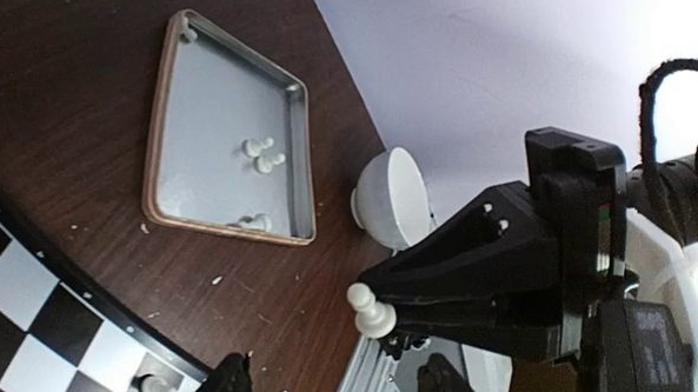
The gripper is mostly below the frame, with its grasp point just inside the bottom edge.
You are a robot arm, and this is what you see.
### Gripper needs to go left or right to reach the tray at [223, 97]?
From what I can see, left.

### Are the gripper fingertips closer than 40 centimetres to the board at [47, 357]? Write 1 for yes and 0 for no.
1

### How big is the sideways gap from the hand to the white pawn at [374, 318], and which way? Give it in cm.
Estimate: 1.4 centimetres to the right.

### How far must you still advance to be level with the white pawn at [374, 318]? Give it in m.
0.041 metres or so.

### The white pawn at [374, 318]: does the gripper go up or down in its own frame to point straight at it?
It's down in the gripper's frame.

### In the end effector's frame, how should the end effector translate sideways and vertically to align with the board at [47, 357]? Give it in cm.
Move 13.9 centimetres to the left and 5.6 centimetres down.

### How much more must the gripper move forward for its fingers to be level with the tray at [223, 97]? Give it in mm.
Still 254 millimetres.

